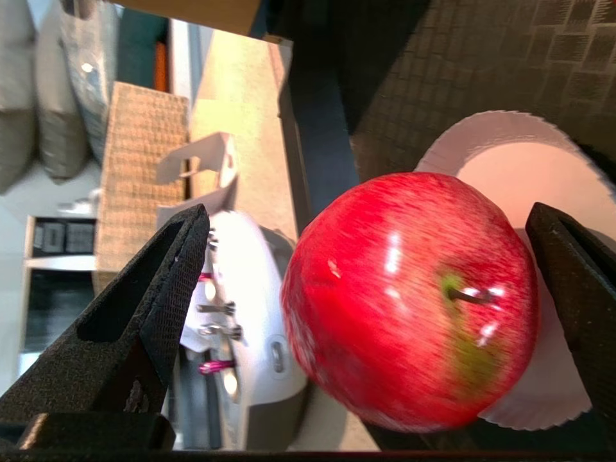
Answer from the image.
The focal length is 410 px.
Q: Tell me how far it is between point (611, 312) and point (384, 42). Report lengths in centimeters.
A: Somewhere around 18.1 cm.
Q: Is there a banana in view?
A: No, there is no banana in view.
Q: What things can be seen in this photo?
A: A round fruit, dark gripper fingers, a pale rounded object behind the fruit, a white device with metal and pink parts, a woven tan mat, and some blurry bags in the background.
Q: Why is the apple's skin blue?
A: It isn't blue; it's mostly red.
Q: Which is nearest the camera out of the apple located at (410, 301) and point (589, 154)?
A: Looks like the apple located at (410, 301).
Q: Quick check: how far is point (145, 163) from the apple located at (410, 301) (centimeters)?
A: It's about 77.5 cm.
